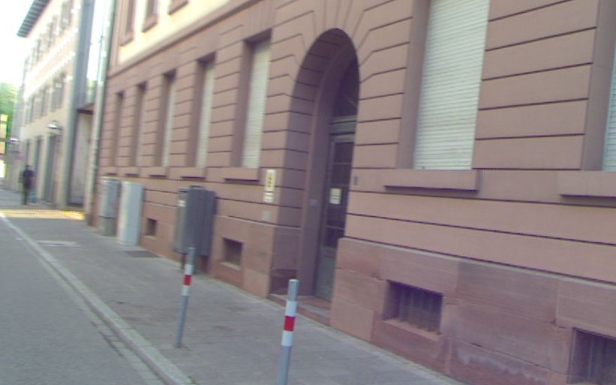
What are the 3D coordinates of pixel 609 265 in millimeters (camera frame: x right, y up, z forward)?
(2231, -516, 5385)

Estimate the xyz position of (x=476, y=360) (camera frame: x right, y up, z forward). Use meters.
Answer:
(1.50, -1.44, 6.50)

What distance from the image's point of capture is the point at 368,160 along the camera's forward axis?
28.7 ft

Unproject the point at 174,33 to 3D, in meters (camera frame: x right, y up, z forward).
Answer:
(-3.09, 3.56, 17.53)

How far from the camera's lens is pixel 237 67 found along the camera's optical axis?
13225 mm

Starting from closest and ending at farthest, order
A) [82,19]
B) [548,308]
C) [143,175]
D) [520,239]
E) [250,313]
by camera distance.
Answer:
[548,308] → [520,239] → [250,313] → [143,175] → [82,19]

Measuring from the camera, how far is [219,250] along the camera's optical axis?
42.6ft

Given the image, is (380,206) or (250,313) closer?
(380,206)

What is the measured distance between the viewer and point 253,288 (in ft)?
37.4

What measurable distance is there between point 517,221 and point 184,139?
10517 millimetres

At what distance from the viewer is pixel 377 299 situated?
8.17 metres

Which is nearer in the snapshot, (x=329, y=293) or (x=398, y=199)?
(x=398, y=199)

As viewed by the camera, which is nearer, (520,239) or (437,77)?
(520,239)

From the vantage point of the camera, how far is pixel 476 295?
665cm

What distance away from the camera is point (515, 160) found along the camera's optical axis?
253 inches

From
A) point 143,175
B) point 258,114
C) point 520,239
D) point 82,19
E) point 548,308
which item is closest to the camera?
point 548,308

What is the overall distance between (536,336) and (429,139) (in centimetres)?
278

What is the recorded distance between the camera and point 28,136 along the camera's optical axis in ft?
156

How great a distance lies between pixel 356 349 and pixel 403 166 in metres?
1.99

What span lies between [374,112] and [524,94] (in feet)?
8.39

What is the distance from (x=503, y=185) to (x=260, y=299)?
17.0 ft

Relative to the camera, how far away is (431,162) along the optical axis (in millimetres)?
7991

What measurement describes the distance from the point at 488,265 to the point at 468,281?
0.27 metres
